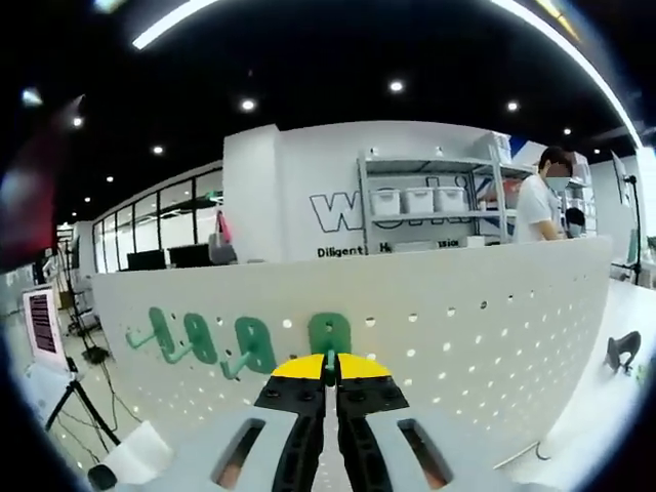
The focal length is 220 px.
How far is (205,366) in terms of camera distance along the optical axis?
0.461 feet

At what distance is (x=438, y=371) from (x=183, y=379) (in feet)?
0.732

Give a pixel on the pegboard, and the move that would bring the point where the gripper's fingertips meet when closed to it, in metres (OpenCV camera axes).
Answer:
[482,308], offset (0.089, -0.020, -0.013)

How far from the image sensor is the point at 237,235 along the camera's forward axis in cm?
238.1

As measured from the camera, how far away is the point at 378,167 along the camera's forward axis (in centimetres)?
204.7

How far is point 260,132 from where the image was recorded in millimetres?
2262

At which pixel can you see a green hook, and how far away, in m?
(329, 333), 0.125 m

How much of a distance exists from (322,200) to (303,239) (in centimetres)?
51.3

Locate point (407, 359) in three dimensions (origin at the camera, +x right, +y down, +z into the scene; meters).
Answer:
(0.050, 0.069, 0.123)

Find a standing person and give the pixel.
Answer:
(538, 200)

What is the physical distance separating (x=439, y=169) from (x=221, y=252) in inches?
105.05

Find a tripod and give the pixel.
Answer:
[92, 409]

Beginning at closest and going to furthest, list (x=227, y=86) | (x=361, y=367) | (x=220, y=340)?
1. (x=361, y=367)
2. (x=220, y=340)
3. (x=227, y=86)

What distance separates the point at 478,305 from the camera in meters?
0.115

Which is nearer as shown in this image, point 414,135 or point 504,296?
point 504,296

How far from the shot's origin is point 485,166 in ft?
6.108

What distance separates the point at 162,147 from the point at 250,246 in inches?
84.70

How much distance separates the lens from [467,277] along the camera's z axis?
11.4 centimetres

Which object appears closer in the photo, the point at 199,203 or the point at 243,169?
the point at 243,169

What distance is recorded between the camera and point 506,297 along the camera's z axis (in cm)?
11.2

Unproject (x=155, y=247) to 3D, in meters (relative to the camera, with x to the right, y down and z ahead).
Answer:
(-3.544, -0.130, 3.305)
